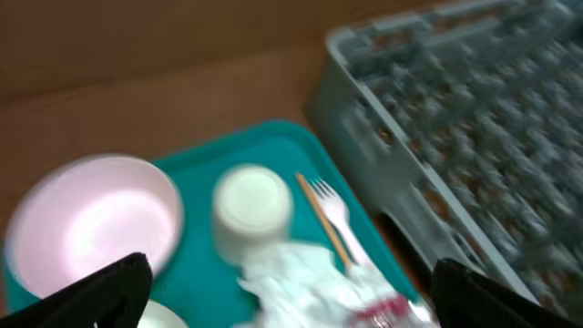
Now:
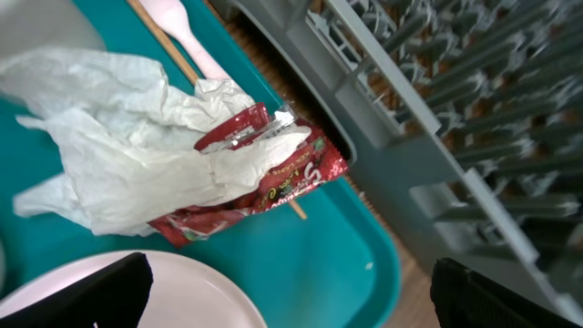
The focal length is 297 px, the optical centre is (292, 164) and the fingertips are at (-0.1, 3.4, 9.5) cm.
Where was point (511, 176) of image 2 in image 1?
out of view
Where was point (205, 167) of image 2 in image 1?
out of view
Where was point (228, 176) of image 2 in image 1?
out of view
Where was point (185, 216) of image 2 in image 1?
out of view
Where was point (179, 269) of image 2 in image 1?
out of view
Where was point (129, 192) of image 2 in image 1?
out of view
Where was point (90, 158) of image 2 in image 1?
[278, 321]
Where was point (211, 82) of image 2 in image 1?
[364, 271]
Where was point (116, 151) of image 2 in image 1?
[294, 317]
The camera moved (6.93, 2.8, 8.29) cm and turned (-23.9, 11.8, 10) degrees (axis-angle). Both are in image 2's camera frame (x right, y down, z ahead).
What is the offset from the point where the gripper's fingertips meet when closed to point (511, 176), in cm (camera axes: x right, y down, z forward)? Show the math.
Match in image 1: out of view, so can't triangulate
Depth: about 26.6 cm
Right of the camera: about 19.9 cm
Down from the camera: about 1.0 cm
Offset = (right, down, depth) - fingertips = (19.9, 1.0, 26.6) - (-0.1, 3.4, 9.5) = (20.0, -2.4, 17.1) cm
Between the fingers? no
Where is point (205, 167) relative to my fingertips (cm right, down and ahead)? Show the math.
Match in image 1: out of view, so can't triangulate
Depth: about 18.2 cm
Right of the camera = (x - centre x) * depth / focal length = (205 - 292) * 18.2 / 297 = -5.3 cm
Down from the camera = (y - centre y) * depth / focal length = (167 - 164) * 18.2 / 297 = 0.2 cm
Offset = (right, down, depth) - fingertips = (-5.3, 0.2, 18.2) - (-0.1, 3.4, 9.5) = (-5.2, -3.2, 8.7) cm
Between the fingers? no
